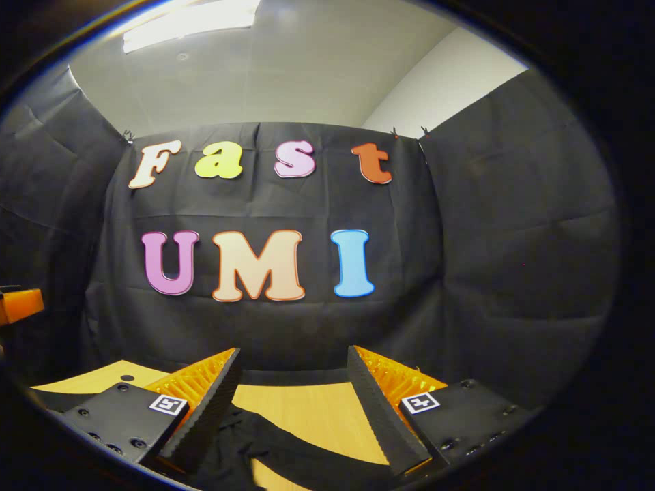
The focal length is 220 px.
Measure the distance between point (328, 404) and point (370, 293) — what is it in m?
0.496

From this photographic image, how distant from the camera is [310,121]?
2309mm

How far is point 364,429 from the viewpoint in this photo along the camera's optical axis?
33.1 centimetres

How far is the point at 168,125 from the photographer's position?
70.47 inches

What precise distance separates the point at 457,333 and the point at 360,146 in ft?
3.596

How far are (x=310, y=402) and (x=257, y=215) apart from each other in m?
0.767

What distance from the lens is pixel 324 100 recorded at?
6.414 feet

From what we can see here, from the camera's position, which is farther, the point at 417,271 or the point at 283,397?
the point at 417,271

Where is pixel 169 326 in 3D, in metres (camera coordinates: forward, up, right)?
(0.656, -0.350, -0.603)

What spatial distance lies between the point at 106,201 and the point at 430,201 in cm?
156.6

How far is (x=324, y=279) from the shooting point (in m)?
0.830

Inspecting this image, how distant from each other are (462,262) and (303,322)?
0.712 meters

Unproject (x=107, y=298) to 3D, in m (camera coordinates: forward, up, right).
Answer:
(0.584, -0.233, -0.936)

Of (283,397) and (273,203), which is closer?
(283,397)

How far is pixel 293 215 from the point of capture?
0.875 meters

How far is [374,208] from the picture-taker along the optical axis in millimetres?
954

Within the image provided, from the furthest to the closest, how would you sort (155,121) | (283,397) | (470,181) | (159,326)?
1. (155,121)
2. (470,181)
3. (159,326)
4. (283,397)

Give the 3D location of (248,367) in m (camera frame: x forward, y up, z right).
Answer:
(0.694, -0.525, -0.286)

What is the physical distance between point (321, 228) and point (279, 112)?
208.2 cm

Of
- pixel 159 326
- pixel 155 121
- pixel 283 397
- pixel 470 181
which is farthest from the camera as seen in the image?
pixel 155 121

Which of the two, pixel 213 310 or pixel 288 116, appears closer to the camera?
pixel 213 310

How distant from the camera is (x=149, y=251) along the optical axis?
0.705 m

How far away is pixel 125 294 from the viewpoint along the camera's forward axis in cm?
63.2
